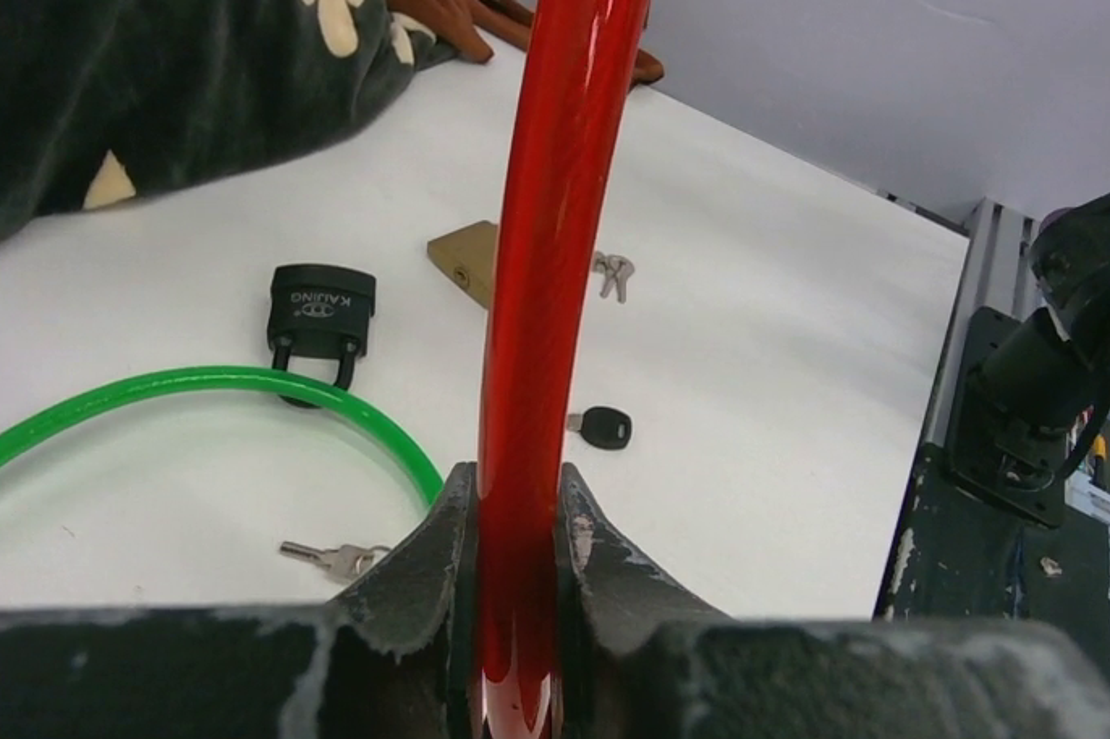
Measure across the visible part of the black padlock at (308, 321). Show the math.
Actual size ~ 5.1 cm
Endpoints: (271, 315), (368, 332)
Apparent size = sqrt((368 - 271)**2 + (332 - 315)**2) = 98 px
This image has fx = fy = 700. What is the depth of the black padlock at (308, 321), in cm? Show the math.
Distance from the camera = focal length * actual size / apparent size = 700 * 5.1 / 98 = 36.4 cm
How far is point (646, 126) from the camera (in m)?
0.64
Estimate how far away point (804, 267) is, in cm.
54.1
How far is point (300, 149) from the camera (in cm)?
49.5
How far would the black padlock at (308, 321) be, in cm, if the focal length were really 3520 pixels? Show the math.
Distance from the camera = focal length * actual size / apparent size = 3520 * 5.1 / 98 = 183.2 cm
